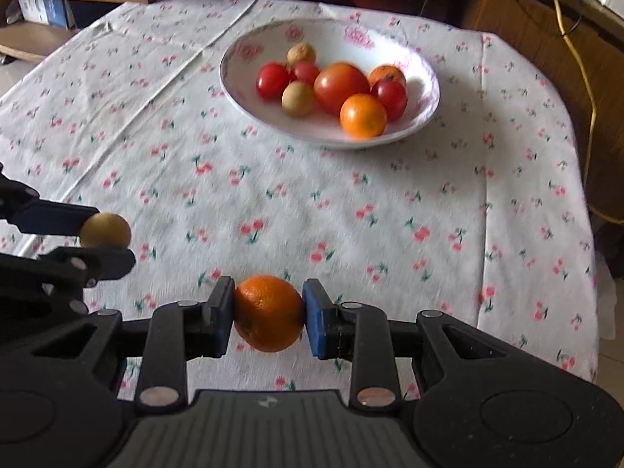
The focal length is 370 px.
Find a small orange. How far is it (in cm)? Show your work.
Position in the image: (268, 313)
Edge pixels: (269, 275), (269, 353)
Size in the image = 353 − 275 = 78 px
Physical size ≈ 2.9 cm
Depth = focal length × physical size ÷ size in the image = 370 × 2.9 ÷ 78 = 13.8 cm
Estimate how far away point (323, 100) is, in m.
0.272
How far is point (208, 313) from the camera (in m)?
0.103
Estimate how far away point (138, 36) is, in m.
0.380
